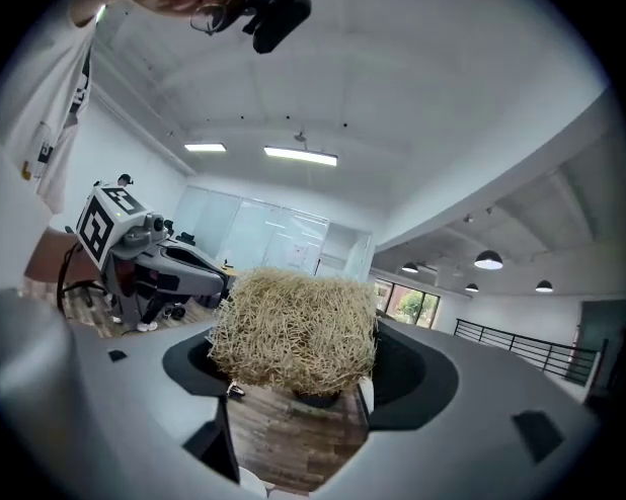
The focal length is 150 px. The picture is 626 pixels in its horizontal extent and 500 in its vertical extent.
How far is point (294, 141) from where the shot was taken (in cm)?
257.2

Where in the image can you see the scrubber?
(295, 329)

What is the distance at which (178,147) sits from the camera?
9.340 feet

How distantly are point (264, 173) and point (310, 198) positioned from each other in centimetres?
136.3

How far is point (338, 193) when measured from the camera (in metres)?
3.264

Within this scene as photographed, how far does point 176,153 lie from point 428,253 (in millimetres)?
8923

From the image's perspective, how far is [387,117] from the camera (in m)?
1.764

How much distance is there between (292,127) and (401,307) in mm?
7872

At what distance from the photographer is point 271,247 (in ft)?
10.549

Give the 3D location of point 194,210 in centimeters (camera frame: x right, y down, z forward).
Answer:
(-321.1, -108.0, 344.3)

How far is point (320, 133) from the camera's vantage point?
2.438 m

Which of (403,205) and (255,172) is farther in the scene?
(255,172)

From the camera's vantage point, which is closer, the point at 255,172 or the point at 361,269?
the point at 361,269

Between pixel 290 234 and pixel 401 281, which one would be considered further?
pixel 401 281

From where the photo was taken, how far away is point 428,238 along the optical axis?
182.23 inches

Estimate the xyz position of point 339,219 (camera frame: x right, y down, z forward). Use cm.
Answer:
(57.5, -65.9, 320.5)

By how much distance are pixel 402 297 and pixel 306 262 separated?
19.019 ft

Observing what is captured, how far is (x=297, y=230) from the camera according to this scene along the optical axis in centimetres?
324.3
